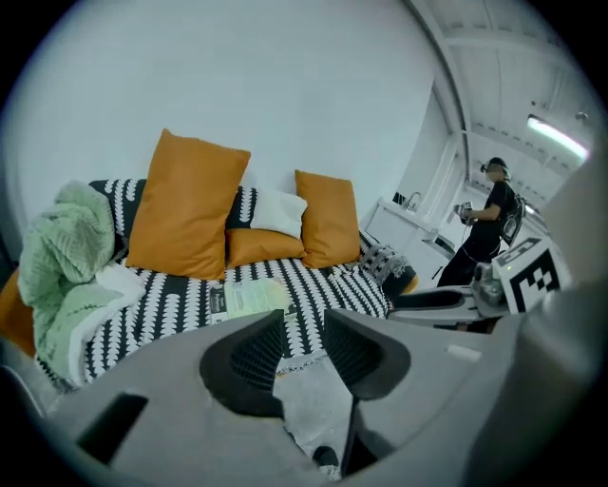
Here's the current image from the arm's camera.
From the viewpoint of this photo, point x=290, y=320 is 43 centimetres away.
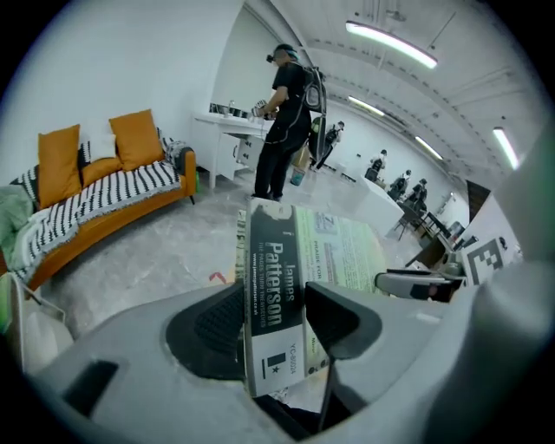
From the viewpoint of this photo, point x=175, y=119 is 97 centimetres away.
